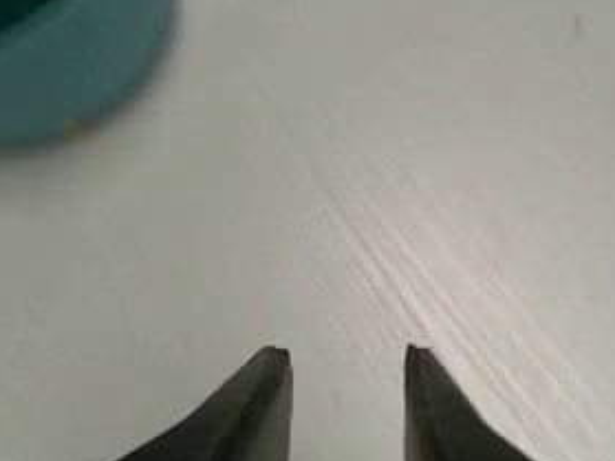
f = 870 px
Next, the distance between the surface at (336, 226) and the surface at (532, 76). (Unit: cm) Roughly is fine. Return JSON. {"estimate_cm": 11}
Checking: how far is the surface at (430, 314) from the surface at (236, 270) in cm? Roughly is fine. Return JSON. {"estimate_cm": 9}
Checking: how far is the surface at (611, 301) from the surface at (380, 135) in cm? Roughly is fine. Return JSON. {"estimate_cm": 12}
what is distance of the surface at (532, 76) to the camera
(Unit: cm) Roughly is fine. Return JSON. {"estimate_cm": 39}
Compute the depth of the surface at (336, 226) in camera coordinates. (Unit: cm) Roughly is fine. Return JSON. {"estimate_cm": 38}
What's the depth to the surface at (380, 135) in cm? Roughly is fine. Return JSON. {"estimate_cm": 39}
